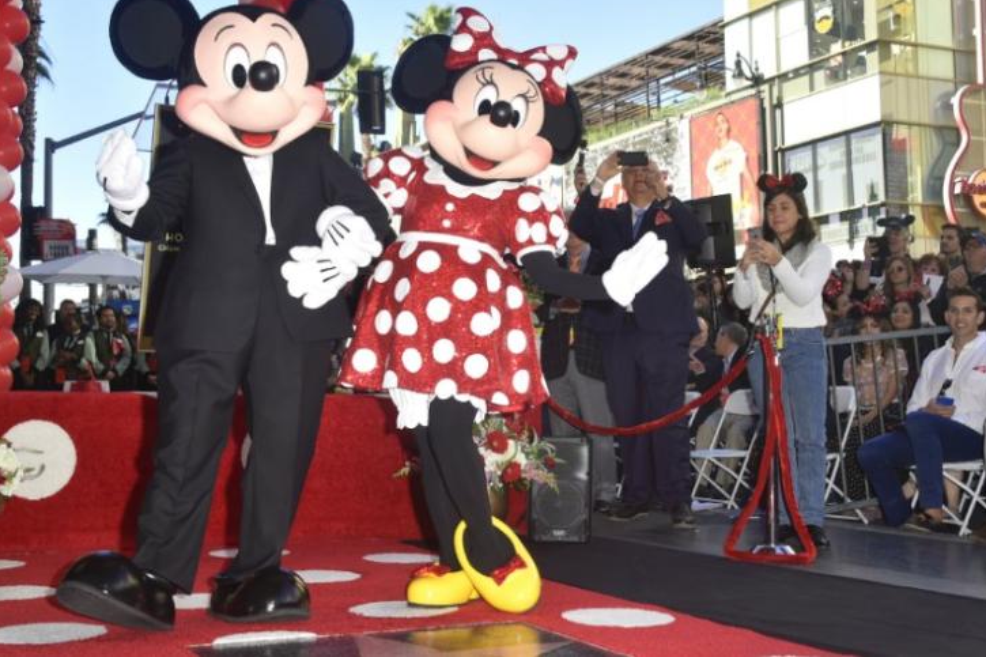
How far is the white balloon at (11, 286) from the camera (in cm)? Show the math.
Opposite edges: (17, 268), (3, 302)
Real size ≈ 19.9 cm
Apparent size = √((17 − 3)² + (302 − 268)²) = 37 px
Focal length ≈ 1210 px
Depth = focal length × real size / apparent size = 1210 × 19.9 / 37 = 650.8 cm
